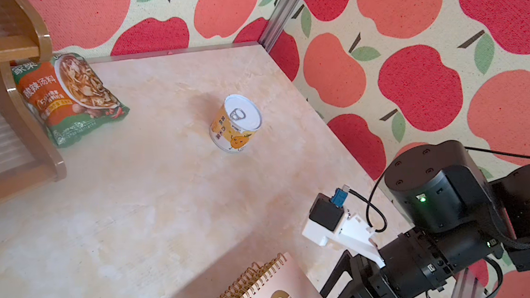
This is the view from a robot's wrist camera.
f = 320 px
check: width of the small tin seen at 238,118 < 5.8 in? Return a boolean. true
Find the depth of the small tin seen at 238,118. 20.6 in
